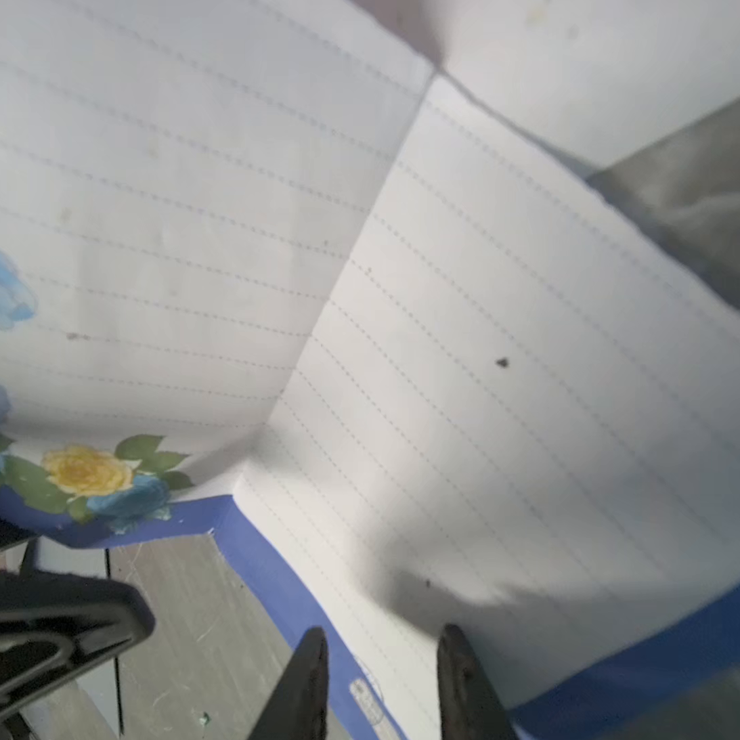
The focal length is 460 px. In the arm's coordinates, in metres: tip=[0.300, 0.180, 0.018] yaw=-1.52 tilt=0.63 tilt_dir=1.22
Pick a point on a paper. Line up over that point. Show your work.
Paper: at (223, 288)
Going straight down, the gripper lands at: (410, 623)
Offset right in the image ≈ -0.026 m
Offset up in the image ≈ 0.068 m
Image right, in the arm's axes = (cos(yaw), sin(yaw)) = (cos(-1.52), sin(-1.52)) = (0.051, -0.999)
Image up, in the arm's axes = (-sin(yaw), cos(yaw)) = (0.999, 0.051)
Move = offset right × image right + offset up × image up = -0.026 × (0.051, -0.999) + 0.068 × (0.999, 0.051) = (0.067, 0.029) m
Target = tip + move = (0.300, 0.180) + (0.067, 0.029) = (0.367, 0.209) m
Length of the move = √(0.067² + 0.029²) = 0.073 m
Lined up already (within 0.02 m)? 0.073 ≥ 0.02, so no
